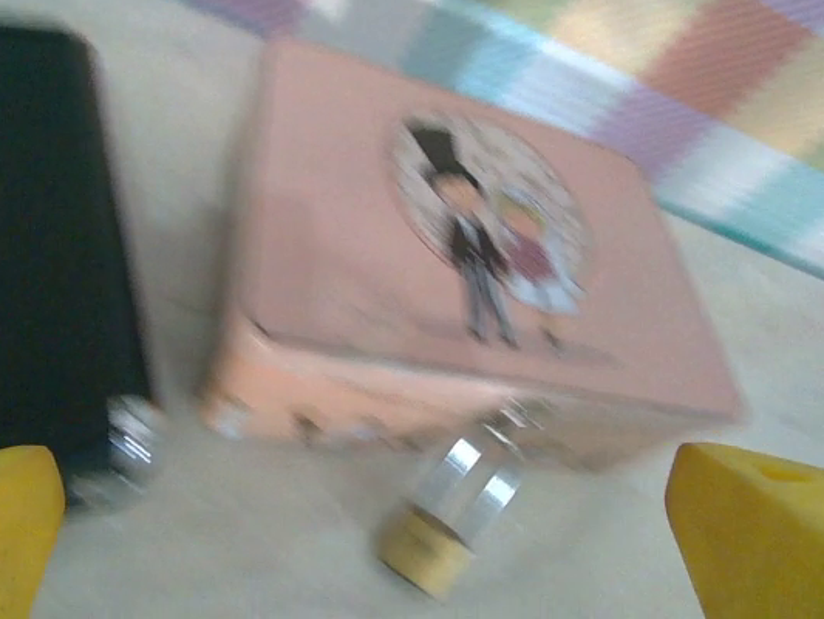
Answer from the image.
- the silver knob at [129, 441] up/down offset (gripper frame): down 6 cm
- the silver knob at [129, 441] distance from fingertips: 11 cm
